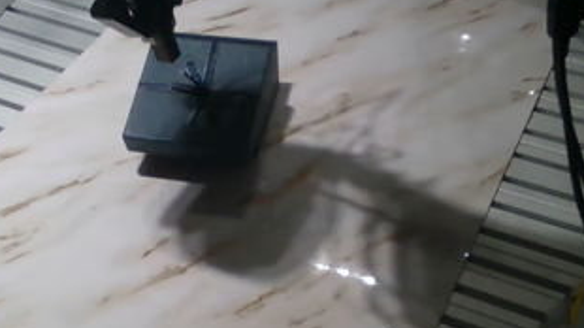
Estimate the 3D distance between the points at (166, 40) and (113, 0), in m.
0.078
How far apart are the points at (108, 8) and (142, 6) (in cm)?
4.9
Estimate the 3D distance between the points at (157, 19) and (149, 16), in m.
0.010
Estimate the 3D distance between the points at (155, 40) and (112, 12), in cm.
7.4
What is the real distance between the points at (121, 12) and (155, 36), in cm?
6.1
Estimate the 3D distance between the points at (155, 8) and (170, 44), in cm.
5.5
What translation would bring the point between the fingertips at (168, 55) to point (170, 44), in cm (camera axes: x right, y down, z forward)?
0.3, -0.9, -0.8
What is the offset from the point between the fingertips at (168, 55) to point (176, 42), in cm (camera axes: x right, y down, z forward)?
0.9, -1.0, -1.2
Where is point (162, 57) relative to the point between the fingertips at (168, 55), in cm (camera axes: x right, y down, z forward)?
-0.3, 0.5, -1.8
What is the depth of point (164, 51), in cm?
82.5
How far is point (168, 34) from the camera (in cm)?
82.6
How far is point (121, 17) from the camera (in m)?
0.754
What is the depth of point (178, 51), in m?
0.837
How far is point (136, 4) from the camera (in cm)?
78.7
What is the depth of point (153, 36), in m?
0.807
